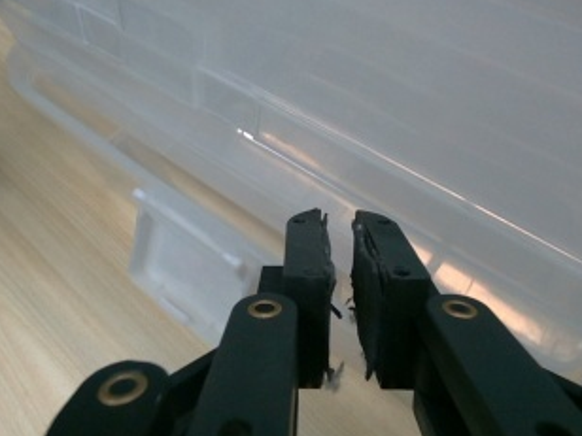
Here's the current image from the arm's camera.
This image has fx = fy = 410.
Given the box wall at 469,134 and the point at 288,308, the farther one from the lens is the box wall at 469,134.
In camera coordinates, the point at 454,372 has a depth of 0.062m.
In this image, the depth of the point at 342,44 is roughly 0.364m.
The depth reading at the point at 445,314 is 0.073m.
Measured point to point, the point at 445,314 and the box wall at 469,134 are 0.282m apart.
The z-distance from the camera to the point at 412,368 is 0.082m.
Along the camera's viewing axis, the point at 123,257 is 0.275m out.
